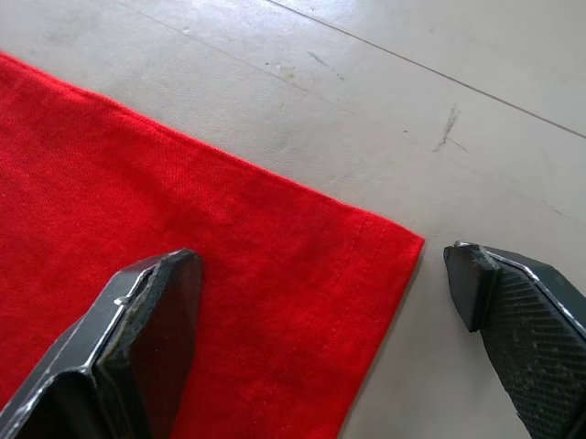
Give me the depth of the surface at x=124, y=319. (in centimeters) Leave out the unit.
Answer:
6.2
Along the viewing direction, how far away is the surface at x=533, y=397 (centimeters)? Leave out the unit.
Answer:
6.8
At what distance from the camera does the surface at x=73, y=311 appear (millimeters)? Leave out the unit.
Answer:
96
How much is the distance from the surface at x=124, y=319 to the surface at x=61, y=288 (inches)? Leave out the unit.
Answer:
2.0
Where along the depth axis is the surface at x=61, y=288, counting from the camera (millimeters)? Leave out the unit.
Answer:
98
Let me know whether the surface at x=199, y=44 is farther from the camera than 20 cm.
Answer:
No
